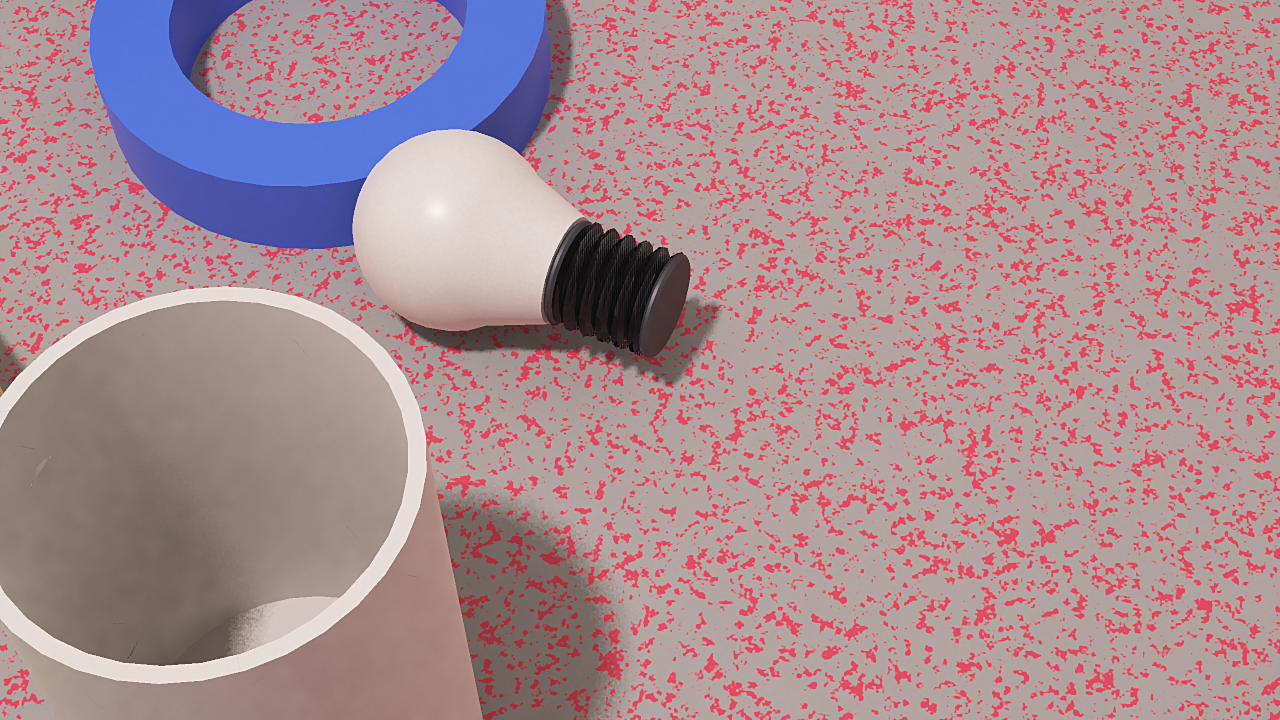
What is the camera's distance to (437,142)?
451 millimetres

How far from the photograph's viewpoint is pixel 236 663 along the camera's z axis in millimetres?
303

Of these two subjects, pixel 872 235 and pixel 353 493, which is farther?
pixel 872 235

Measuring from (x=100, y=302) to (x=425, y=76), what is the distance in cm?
10.5

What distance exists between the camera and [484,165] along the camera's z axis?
0.447m

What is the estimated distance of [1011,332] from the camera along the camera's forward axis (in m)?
0.473

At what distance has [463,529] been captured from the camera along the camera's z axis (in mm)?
445

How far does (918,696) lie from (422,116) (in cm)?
18.4

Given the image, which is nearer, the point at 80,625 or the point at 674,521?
the point at 80,625

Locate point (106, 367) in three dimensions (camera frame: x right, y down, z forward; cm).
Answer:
(-9.3, 0.1, 34.8)

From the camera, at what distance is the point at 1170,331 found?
472 millimetres

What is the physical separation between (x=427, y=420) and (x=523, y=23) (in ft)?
0.356

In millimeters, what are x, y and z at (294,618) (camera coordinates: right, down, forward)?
(-75, 56, 428)

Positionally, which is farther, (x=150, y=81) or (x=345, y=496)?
(x=150, y=81)

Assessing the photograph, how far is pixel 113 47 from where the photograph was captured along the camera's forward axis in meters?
0.500

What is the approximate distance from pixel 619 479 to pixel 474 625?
0.158 feet

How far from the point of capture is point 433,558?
0.335 metres

